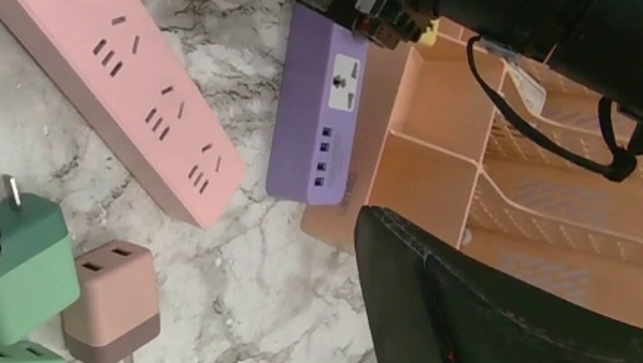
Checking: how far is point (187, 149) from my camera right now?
Looks like 29.4 cm.

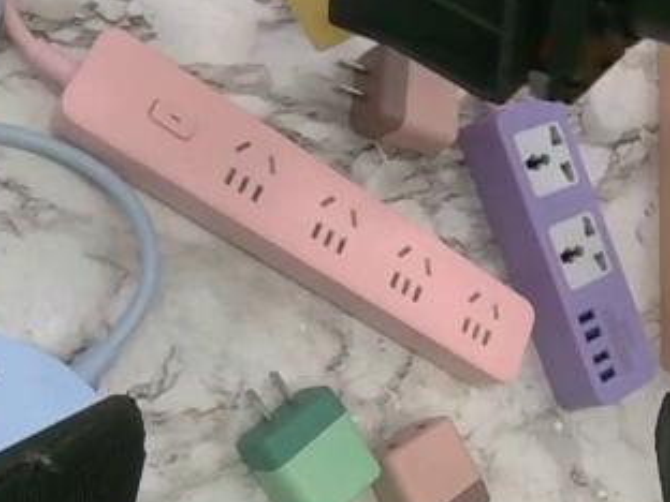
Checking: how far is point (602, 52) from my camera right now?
Looks like 28.5 cm.

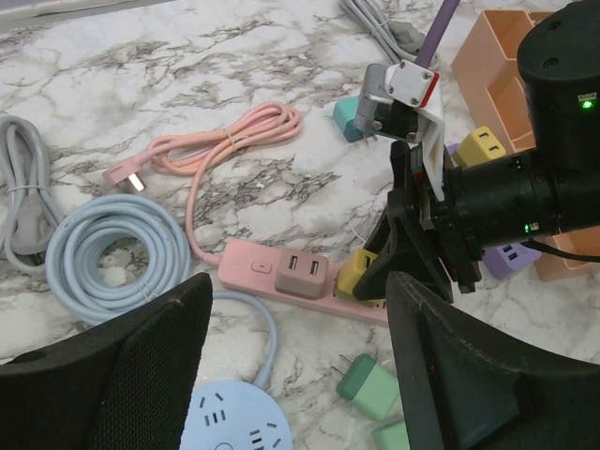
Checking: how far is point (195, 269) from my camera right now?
Looks like 39.9 cm.

